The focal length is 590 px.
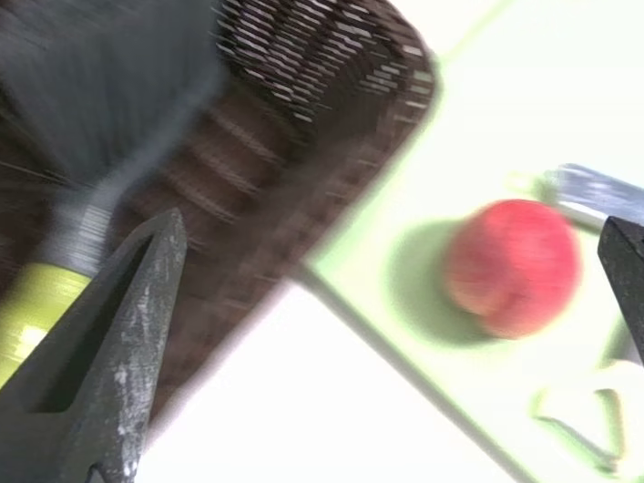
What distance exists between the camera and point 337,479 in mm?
307

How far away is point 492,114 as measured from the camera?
386mm

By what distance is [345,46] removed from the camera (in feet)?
0.939

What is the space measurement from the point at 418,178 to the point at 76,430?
1.021 feet

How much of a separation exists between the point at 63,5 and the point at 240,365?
187 mm

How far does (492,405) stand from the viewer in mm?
331

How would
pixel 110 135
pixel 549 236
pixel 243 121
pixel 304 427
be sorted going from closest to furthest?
pixel 110 135 < pixel 549 236 < pixel 304 427 < pixel 243 121

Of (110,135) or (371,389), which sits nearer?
(110,135)

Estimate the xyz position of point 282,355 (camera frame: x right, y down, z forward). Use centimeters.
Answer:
(-2.1, 6.2, 32.0)

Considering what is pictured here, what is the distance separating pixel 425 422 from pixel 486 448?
0.039 meters

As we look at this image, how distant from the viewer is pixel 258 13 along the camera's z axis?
30.7cm

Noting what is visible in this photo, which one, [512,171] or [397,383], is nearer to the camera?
[397,383]

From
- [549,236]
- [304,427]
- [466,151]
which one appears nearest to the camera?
[549,236]

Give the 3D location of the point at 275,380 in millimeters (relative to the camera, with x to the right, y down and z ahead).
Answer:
(-24, 75, 315)

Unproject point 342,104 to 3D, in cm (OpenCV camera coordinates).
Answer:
(1.1, -7.1, 30.5)

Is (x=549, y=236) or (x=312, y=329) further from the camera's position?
(x=312, y=329)

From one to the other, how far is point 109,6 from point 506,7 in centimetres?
28.9

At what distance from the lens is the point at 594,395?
34.4 cm

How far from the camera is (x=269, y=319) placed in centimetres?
32.4

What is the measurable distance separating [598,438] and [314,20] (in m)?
0.283

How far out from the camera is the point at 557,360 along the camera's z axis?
1.136 feet

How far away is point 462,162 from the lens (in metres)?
0.372

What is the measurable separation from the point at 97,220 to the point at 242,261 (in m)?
0.063
